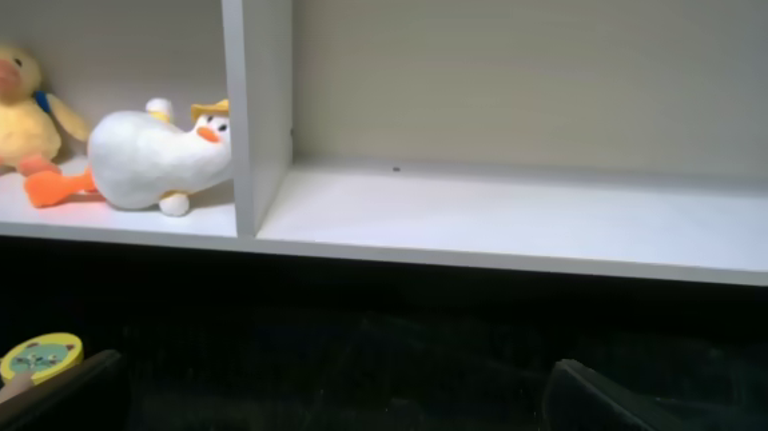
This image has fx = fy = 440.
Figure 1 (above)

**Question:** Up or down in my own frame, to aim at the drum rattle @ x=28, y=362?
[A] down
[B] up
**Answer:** [A]

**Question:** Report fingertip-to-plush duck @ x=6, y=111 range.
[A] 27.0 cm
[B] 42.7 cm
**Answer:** [B]

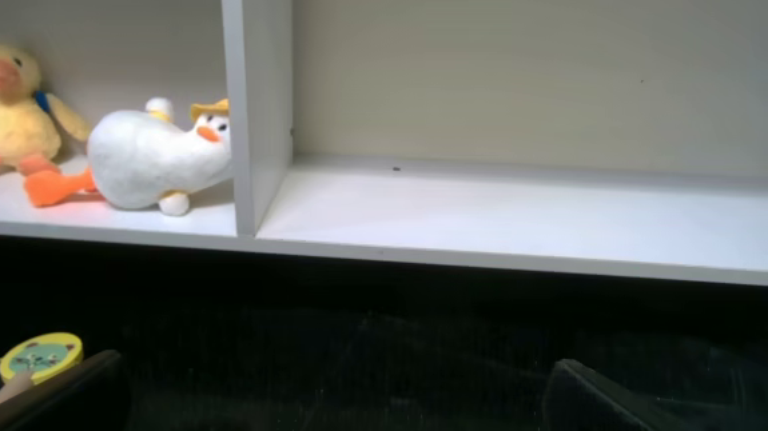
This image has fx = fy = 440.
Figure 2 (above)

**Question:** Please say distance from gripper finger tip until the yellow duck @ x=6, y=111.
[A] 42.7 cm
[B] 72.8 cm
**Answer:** [A]

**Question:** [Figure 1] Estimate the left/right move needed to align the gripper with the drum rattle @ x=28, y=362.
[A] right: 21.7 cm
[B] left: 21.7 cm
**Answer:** [B]

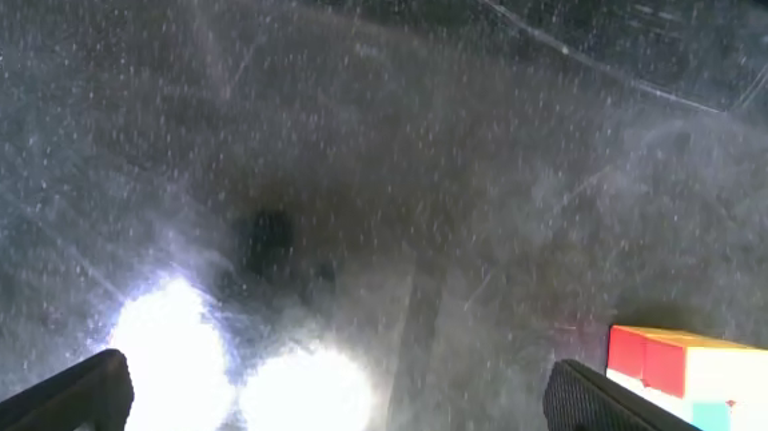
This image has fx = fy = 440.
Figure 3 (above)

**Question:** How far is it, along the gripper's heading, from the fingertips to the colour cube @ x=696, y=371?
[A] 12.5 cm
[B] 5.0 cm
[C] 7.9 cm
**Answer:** [C]

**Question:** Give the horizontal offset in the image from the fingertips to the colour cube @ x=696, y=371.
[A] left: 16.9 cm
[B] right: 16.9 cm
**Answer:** [B]

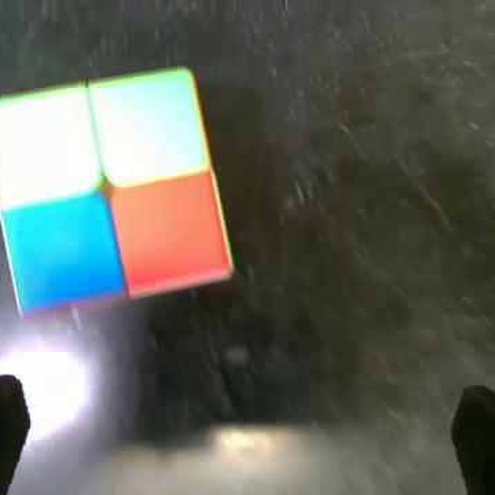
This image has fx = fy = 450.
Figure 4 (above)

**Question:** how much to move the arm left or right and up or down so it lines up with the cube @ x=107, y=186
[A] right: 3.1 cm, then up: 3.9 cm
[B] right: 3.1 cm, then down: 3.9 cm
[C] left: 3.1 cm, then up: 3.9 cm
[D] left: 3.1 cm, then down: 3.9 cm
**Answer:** [C]

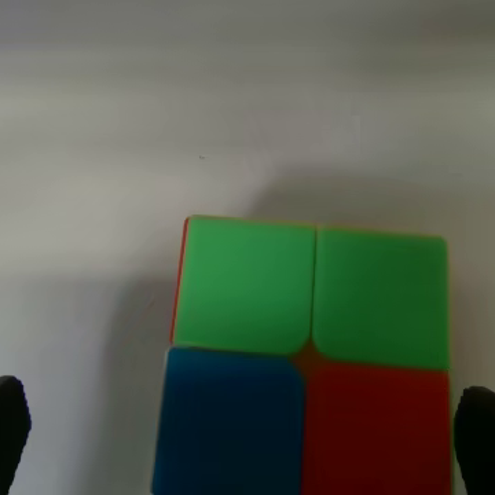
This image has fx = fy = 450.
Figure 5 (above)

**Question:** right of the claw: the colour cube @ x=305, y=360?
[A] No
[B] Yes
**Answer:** [B]

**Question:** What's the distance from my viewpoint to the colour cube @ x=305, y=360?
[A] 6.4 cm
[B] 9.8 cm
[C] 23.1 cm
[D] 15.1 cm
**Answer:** [B]

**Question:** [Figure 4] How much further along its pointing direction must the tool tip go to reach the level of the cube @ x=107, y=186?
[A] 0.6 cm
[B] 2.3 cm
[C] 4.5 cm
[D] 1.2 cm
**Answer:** [B]

